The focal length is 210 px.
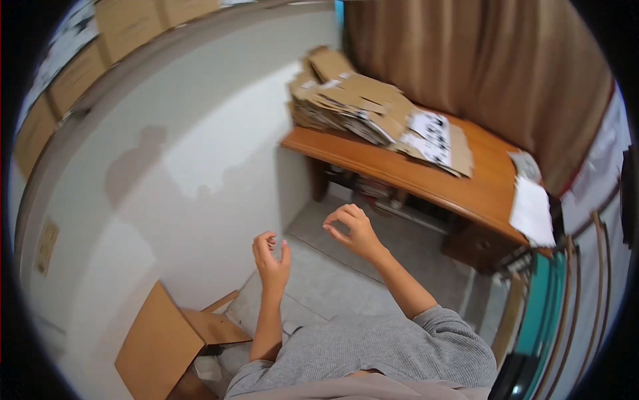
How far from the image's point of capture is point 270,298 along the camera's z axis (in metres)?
0.353

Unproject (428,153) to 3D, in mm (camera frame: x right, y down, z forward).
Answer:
(481, -204, 851)

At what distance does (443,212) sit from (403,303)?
105.3 centimetres

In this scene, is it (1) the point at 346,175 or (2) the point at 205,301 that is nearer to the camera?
(2) the point at 205,301

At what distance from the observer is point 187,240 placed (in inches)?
29.83

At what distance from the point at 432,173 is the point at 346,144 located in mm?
448

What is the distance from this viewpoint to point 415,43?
0.839m

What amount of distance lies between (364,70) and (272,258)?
132.4 centimetres

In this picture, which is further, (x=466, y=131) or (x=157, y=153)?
(x=466, y=131)

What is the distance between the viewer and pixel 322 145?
103.7 cm

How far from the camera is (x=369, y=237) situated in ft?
1.210

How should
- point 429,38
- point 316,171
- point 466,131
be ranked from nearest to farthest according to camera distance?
point 429,38 → point 466,131 → point 316,171

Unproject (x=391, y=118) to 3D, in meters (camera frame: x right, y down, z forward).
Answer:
(0.336, -0.397, 0.939)

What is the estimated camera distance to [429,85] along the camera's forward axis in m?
0.999

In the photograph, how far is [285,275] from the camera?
36.9 centimetres

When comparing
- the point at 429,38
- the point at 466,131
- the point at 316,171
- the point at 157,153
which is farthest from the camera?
the point at 316,171

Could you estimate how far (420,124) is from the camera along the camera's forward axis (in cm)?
97.8

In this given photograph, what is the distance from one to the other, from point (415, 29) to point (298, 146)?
0.967 meters

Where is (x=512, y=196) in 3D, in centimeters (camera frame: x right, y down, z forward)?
(90.5, -0.4, 67.5)

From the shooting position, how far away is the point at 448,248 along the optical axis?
1250 millimetres

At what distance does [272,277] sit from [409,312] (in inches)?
11.86

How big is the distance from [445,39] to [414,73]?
0.327 m
